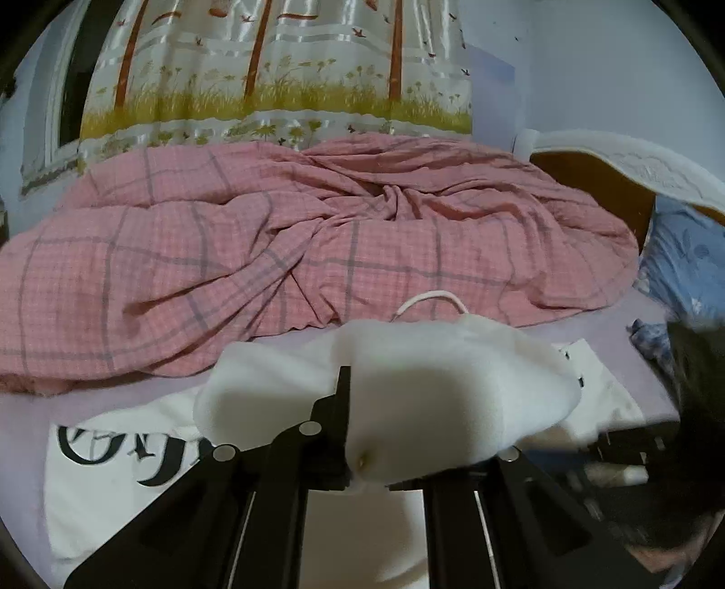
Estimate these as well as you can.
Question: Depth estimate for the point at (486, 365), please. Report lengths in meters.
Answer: About 0.07 m.

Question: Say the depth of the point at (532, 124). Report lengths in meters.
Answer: About 1.01 m.

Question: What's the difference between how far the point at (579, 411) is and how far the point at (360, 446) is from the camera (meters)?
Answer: About 0.15 m.

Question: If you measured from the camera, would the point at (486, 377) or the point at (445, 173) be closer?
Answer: The point at (486, 377).

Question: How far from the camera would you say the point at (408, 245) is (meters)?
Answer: About 0.35 m.

